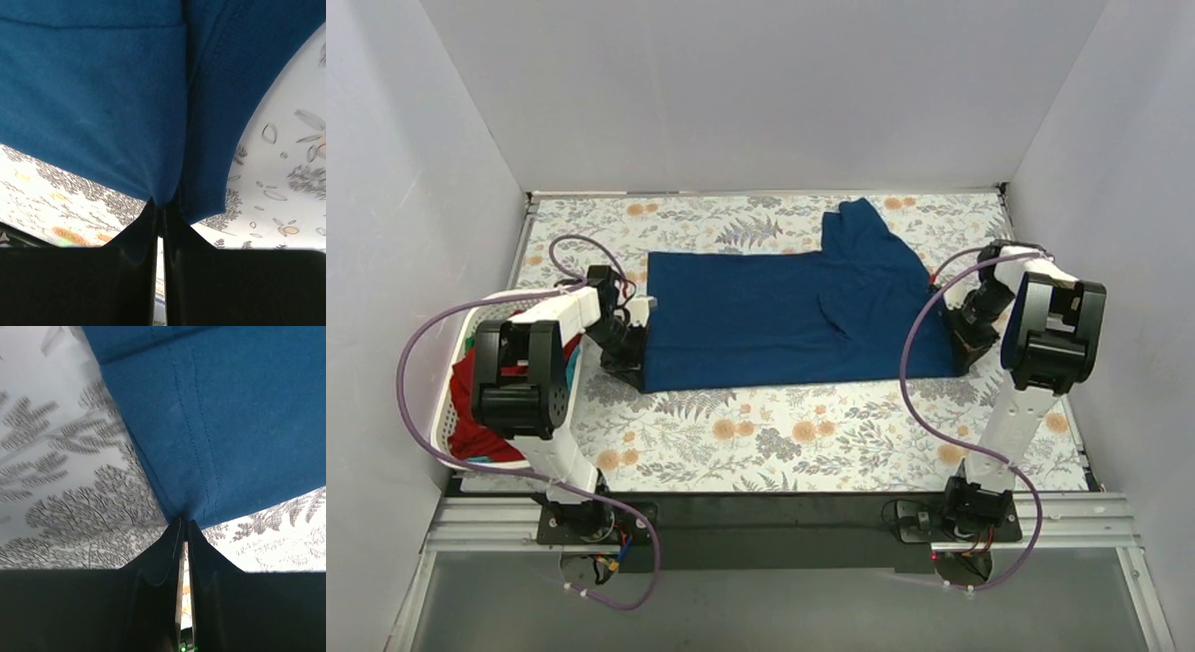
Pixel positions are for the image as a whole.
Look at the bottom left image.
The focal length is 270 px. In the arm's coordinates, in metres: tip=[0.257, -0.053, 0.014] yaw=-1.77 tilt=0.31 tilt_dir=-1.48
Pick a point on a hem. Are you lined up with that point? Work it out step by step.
Hem: at (185, 509)
Spot straight below the gripper: (182, 518)
Error right in the picture ≈ 0.002 m
Error up in the picture ≈ 0.012 m
Picture right, in the arm's axes = (cos(yaw), sin(yaw)) = (cos(-1.77), sin(-1.77)) = (-0.198, -0.980)
Picture up, in the arm's axes = (-sin(yaw), cos(yaw)) = (0.980, -0.198)
Move = error right · picture right + error up · picture up = 0.002 · (-0.198, -0.980) + 0.012 · (0.980, -0.198) = (0.011, -0.004) m
New position = tip + move = (0.257, -0.053) + (0.011, -0.004) = (0.268, -0.057) m
Length of the move = √(0.011² + (-0.004)²) = 0.012 m
Lined up (within 0.02 m)? 0.012 < 0.02, so yes
